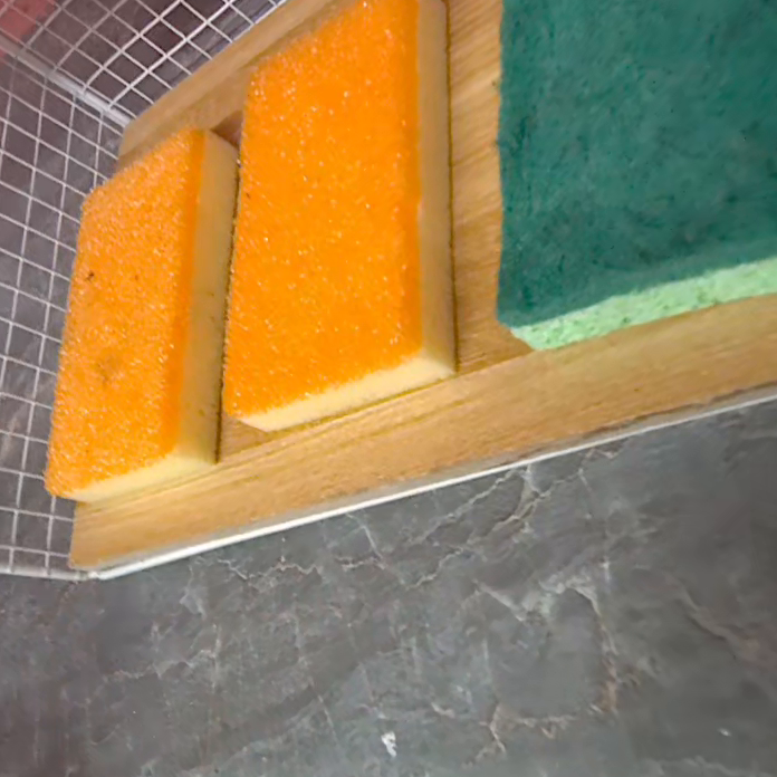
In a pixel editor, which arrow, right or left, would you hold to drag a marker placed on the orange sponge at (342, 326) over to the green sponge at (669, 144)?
right
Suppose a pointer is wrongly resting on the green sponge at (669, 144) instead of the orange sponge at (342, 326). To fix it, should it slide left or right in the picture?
left
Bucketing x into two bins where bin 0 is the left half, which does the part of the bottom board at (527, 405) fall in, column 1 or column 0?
column 1
